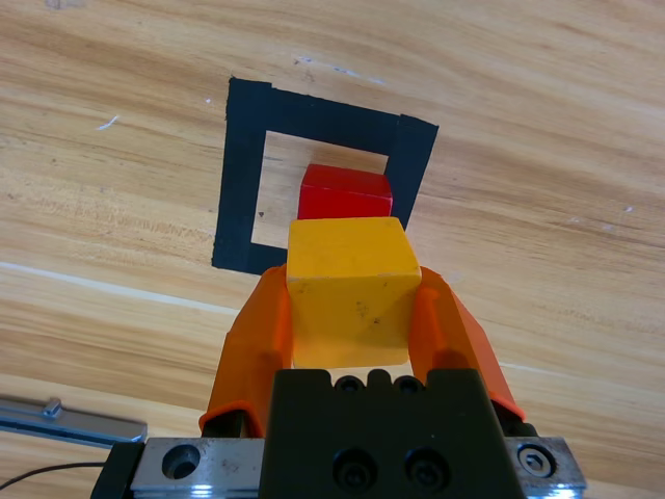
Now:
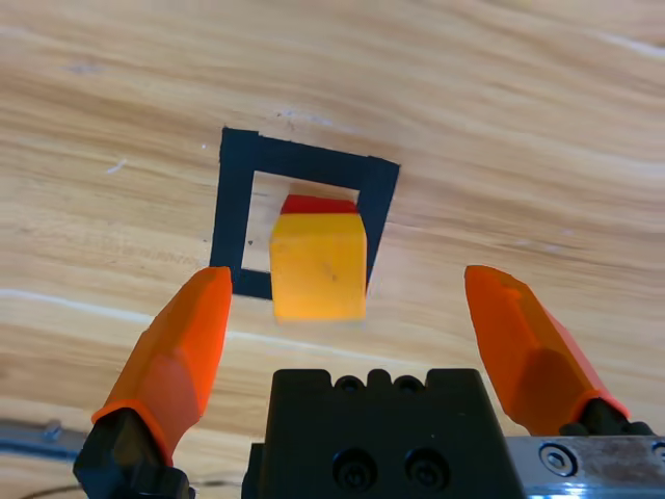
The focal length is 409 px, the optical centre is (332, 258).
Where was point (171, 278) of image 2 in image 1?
[173, 251]
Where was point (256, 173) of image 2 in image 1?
[268, 133]
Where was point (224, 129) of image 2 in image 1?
[232, 80]
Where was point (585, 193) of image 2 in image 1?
[656, 163]
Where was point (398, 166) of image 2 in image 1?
[436, 128]
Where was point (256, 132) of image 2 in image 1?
[268, 84]
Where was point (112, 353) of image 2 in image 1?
[112, 332]
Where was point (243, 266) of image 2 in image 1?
[253, 240]
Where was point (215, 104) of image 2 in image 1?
[220, 49]
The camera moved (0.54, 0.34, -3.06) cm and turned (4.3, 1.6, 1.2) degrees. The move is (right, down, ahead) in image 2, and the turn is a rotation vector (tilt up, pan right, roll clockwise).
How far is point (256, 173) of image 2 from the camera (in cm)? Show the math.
In image 1: (268, 133)
Lens distortion: small
Corrected for the turn = (268, 133) rotated by (-4.3, -1.6, -1.2) degrees = (255, 167)
Shift in y = 167 - 173 = -6 px, too small to triangulate
Depth ≈ 23.6 cm
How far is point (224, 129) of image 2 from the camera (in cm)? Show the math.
In image 1: (232, 80)
Lens distortion: small
Corrected for the turn = (232, 80) rotated by (-4.3, -1.6, -1.2) degrees = (220, 116)
Shift in y = 116 - 129 = -13 px
Pixels from centre = 116 - 258 = -142 px
Depth = (focal length * move down - pixels from centre * move ahead) / shift = (409 * 0.34 - (-142) * (-3.06)) / (-13) = (139.06 - 434.52) / (-13) = -295.46 / (-13) = 22.7 cm
